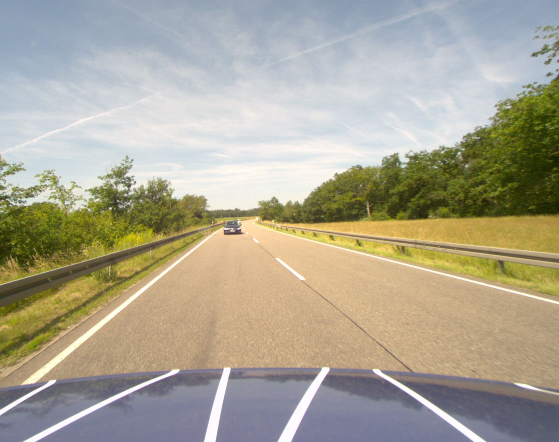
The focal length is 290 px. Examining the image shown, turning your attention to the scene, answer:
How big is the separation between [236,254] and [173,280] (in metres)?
6.06

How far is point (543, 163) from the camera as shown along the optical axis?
10122mm

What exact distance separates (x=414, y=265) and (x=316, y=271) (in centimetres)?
350

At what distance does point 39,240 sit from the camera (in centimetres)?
1024

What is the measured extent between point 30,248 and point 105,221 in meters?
10.8

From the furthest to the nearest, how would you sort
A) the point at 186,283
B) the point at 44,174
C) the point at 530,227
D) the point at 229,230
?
the point at 530,227 > the point at 229,230 > the point at 44,174 > the point at 186,283

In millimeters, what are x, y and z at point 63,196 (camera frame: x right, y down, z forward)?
(-10802, -1226, 12813)

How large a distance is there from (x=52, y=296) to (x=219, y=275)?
4.70m

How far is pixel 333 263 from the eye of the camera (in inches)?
426

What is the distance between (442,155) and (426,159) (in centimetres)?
599

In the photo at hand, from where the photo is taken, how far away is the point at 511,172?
1121 cm

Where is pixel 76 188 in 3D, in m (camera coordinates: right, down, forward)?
(-9.86, -1.53, 12.56)

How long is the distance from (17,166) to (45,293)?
7.51 meters

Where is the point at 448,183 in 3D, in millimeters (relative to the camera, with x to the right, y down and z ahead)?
(40449, -9124, 81520)

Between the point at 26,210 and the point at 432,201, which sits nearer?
the point at 26,210

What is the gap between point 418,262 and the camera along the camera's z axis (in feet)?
36.0

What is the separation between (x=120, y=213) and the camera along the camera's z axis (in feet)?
75.8

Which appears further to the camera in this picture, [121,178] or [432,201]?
[432,201]

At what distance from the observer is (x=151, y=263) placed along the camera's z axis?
10.4 m

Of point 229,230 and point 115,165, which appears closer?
point 115,165

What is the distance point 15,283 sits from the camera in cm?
634

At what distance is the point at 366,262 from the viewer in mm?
11012

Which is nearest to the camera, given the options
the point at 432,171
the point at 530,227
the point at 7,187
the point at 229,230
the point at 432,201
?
the point at 7,187
